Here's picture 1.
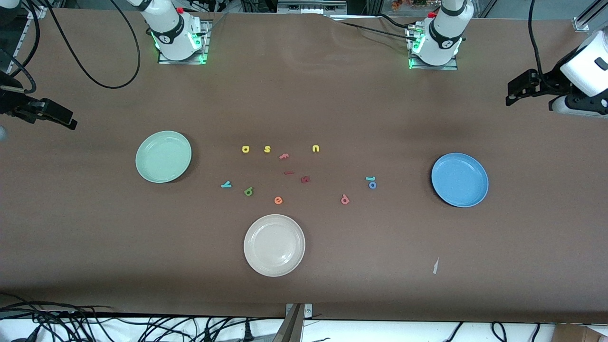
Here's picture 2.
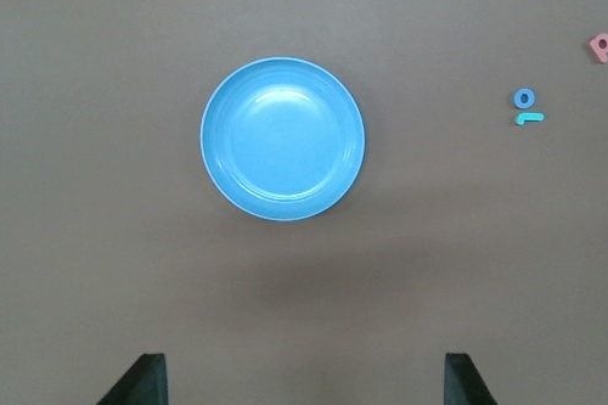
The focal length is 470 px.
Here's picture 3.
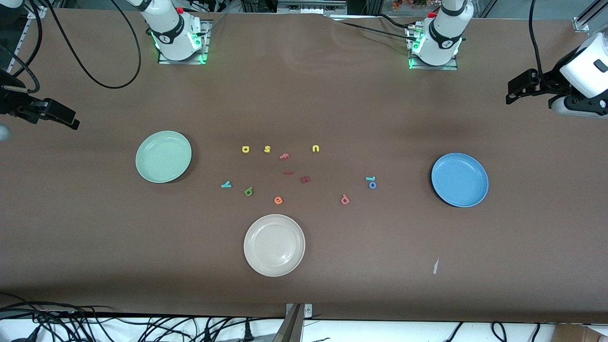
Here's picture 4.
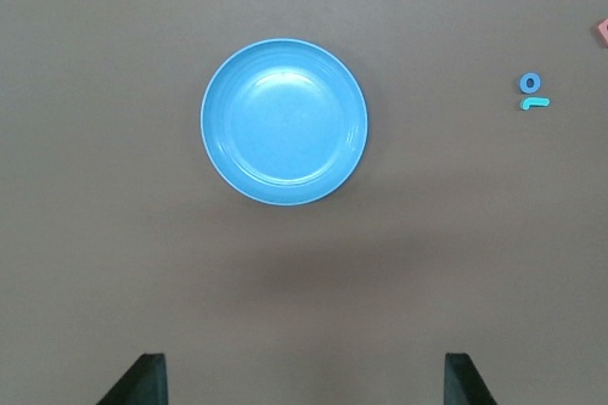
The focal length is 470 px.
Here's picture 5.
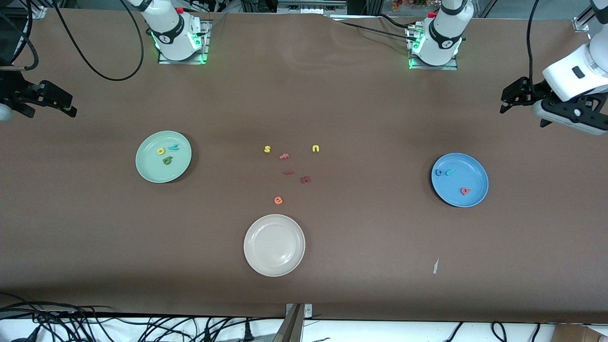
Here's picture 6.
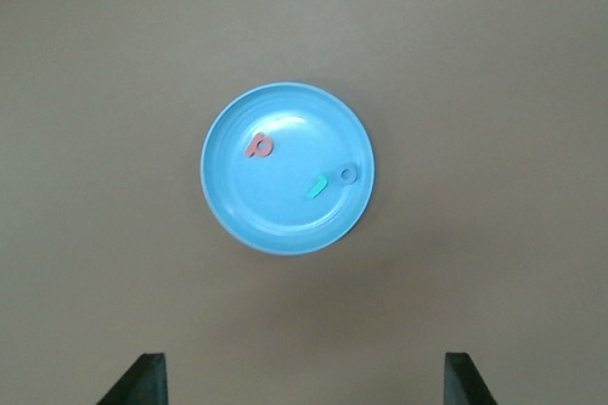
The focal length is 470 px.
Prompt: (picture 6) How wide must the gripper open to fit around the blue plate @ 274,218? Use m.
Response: About 0.199 metres

